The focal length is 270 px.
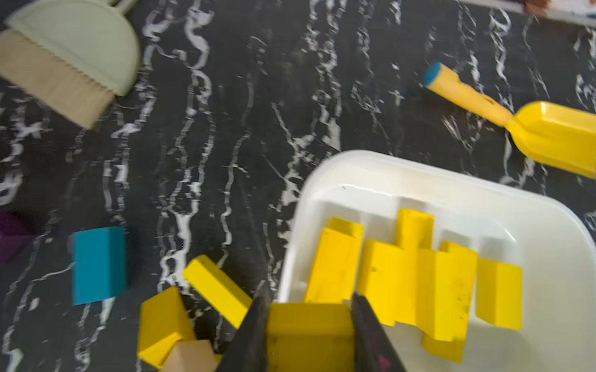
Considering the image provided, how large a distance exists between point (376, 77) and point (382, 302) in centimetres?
20.5

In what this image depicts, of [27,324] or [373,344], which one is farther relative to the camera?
[27,324]

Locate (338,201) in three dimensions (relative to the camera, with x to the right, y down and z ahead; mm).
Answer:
(39, 12, 261)

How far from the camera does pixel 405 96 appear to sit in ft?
0.93

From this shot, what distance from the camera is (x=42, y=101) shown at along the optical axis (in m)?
0.26

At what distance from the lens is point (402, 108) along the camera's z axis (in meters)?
0.28

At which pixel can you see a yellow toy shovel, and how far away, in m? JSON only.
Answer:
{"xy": [543, 134], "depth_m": 0.275}

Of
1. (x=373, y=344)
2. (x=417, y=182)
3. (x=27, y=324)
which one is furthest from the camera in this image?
(x=27, y=324)

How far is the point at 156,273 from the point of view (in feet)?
0.81

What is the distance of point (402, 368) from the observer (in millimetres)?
69

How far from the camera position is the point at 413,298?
0.789ft

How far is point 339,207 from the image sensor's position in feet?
0.85

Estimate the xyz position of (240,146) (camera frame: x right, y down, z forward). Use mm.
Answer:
(-55, -37, 265)

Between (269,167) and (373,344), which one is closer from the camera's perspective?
(373,344)

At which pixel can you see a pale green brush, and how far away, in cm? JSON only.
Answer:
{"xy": [67, 45], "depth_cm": 25.4}

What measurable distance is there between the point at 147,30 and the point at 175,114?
8.9 cm

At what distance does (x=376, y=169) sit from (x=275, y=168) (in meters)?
0.10

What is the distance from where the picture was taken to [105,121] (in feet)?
0.84

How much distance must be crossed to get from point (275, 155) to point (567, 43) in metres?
0.38

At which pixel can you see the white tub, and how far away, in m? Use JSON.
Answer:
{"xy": [564, 240], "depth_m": 0.216}
